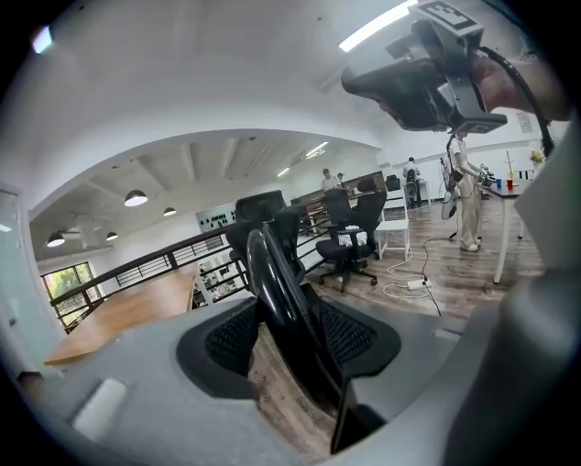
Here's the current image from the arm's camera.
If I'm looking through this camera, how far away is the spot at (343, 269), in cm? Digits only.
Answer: 161.4
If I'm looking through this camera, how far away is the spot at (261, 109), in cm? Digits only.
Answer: 160.1
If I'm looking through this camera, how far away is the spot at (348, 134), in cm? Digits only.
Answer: 276.0
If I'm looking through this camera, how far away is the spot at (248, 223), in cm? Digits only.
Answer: 81.9
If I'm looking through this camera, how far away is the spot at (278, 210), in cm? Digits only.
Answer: 89.4
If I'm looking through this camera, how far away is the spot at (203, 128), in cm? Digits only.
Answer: 122.4
